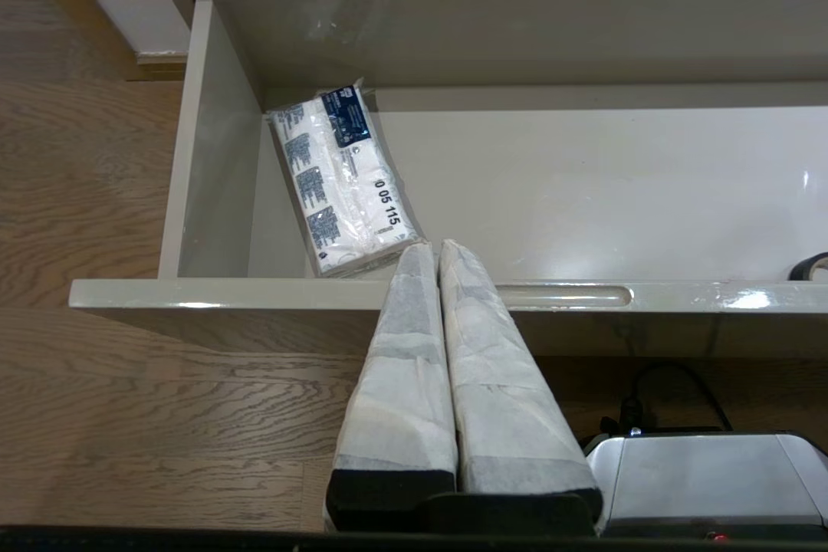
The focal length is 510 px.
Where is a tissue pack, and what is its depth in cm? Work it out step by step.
Location: (345, 181)
Edge pixels: (314, 98), (373, 268)
Size in the image = sqrt((373 - 314)**2 + (268 - 98)**2) = 180 px
Physical size ~ 19.5 cm
Depth = focal length * physical size / size in the image = 510 * 19.5 / 180 = 55.2 cm
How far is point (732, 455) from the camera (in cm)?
59.3
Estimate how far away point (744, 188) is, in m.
0.529
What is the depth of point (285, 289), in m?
0.303
